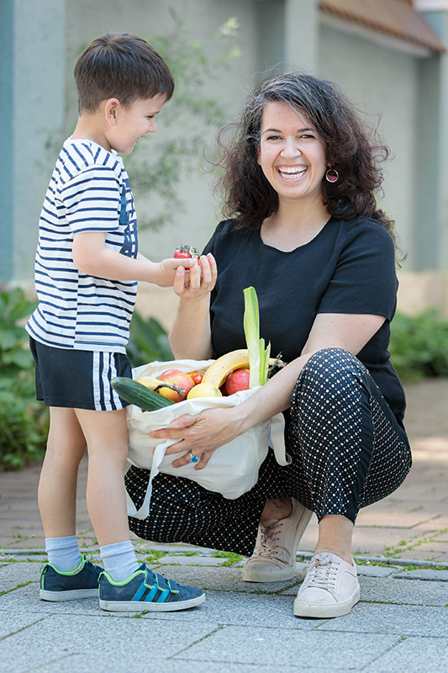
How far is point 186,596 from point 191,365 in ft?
2.59

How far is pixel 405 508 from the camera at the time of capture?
6.65 m

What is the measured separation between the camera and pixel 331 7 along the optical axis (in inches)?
591

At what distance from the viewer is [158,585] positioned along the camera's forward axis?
13.6 ft

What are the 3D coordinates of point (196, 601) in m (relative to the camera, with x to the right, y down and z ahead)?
(-0.07, 0.71, 4.14)

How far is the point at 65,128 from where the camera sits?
33.1 ft

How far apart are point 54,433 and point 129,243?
58 centimetres

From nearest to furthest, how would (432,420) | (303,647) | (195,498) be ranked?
(303,647) < (195,498) < (432,420)

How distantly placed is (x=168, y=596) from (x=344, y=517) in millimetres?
519

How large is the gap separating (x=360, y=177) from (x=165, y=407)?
1.15m

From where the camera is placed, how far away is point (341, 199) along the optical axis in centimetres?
483

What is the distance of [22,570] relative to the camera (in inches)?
190

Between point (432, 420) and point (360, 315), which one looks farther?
point (432, 420)

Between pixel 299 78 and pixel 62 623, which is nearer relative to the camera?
pixel 62 623

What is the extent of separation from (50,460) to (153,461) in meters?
0.35

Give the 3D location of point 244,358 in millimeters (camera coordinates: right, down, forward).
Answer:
(60, 66, 4593)

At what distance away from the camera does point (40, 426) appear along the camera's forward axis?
28.1ft

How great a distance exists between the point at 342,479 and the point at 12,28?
5.60m

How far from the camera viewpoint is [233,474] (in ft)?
14.0

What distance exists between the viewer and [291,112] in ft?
15.4

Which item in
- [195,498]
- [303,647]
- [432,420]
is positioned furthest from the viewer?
[432,420]

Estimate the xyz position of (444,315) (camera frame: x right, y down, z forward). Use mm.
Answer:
(2808, -273, 19662)

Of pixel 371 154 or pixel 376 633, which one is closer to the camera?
pixel 376 633
